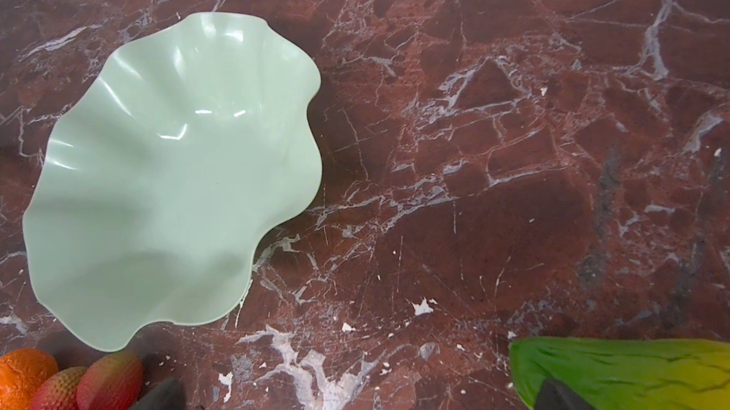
- If the photo were cut along a vertical line running between the green-and-yellow fruit near <713, 403> and the red fruit near <114, 377>, which piece would hold the green-and-yellow fruit near <713, 403>, the left or right one?
- right
- If I poke the right side of the green-and-yellow fruit near <713, 403>, as seen in the image, does it move closer to the red fruit near <114, 377>?
- yes
- If this photo were flipped top-to-bottom, on which side of centre would the strawberry near <54, 399> be: left or right?
- left
- With the camera's rightward direction counted as positive, is the sideways correction the gripper needs to line up with the strawberry near <54, 399> positive or negative?
- negative
